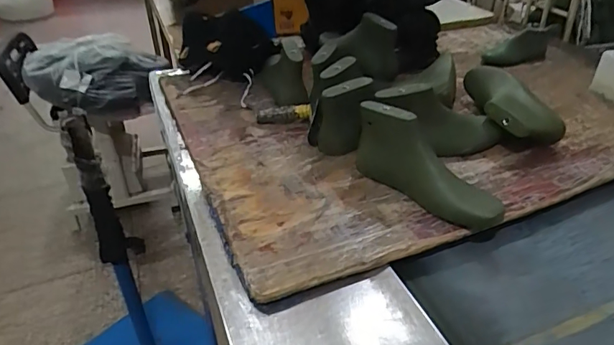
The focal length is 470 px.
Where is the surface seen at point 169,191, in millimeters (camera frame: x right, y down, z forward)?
(-542, 74, 1914)

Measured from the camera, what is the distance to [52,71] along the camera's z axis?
161.0 centimetres

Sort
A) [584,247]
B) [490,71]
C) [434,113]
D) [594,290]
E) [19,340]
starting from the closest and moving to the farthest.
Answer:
1. [594,290]
2. [584,247]
3. [434,113]
4. [490,71]
5. [19,340]

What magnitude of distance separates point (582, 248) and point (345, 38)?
673 millimetres

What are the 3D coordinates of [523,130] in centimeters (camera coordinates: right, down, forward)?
(38.9, -7.5, 81.8)

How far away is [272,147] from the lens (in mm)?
921

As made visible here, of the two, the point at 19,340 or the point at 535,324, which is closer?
the point at 535,324

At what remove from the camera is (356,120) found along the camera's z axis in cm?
83.3

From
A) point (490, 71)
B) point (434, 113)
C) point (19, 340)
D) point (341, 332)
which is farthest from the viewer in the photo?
point (19, 340)

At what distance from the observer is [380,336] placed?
571 millimetres

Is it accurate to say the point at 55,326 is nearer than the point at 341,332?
No

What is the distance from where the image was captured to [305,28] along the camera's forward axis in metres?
1.351

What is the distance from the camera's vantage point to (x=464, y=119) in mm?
924

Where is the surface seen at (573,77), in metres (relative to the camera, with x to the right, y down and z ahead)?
(0.660, -0.235, 1.116)

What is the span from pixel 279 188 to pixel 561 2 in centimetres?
116.6

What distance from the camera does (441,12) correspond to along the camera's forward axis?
1.366m

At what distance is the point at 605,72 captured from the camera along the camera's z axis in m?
1.026

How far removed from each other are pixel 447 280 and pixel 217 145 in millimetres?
514

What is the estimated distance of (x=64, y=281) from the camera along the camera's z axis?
63.77 inches

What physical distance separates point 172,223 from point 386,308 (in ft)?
4.649

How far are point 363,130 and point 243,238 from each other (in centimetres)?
28.2

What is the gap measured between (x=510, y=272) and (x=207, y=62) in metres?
0.814
